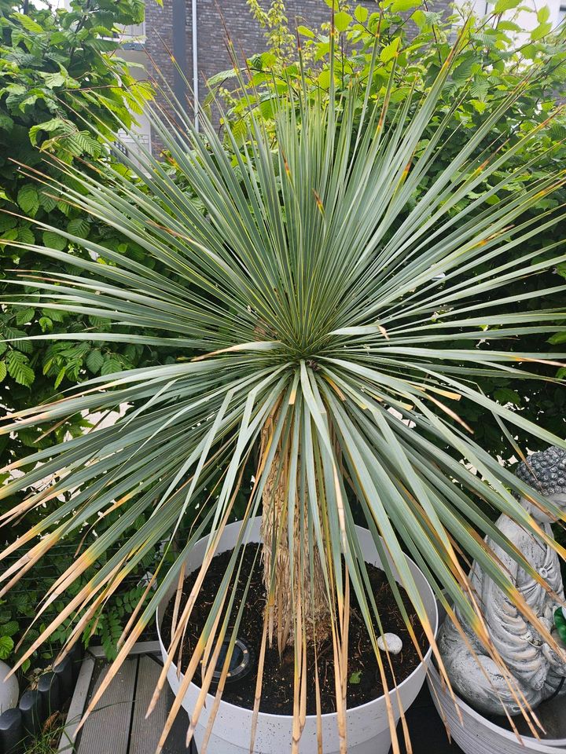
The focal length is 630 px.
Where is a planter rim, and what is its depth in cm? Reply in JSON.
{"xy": [325, 715], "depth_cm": 105.6}
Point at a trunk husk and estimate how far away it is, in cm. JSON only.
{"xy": [281, 554], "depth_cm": 119.7}
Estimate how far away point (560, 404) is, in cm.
164.3
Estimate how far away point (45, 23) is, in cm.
129.3
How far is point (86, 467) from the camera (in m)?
1.018
